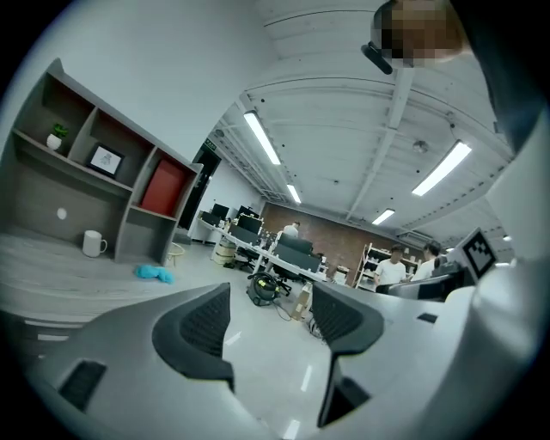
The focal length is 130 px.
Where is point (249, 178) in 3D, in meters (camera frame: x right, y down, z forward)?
(-0.905, -1.512, 4.542)

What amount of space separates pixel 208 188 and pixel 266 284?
10.643ft

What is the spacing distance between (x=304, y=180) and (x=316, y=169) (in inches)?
31.17

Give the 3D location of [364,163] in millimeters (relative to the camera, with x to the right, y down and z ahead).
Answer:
(1699, -1059, 2041)

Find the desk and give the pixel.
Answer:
(51, 271)

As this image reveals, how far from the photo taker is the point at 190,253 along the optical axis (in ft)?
8.97

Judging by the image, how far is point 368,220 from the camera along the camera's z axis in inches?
159.48

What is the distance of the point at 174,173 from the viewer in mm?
599

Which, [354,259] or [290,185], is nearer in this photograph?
[290,185]

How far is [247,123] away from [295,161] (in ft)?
4.59

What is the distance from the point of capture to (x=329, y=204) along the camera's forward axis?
180.26 inches

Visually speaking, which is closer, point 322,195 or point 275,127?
point 275,127

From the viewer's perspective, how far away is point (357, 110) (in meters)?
1.20

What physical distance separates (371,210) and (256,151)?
380.9cm

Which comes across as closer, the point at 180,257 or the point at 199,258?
the point at 180,257

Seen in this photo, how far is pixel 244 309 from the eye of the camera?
1582mm

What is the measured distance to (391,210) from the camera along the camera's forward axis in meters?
2.34

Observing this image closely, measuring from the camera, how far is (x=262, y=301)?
1.83 m
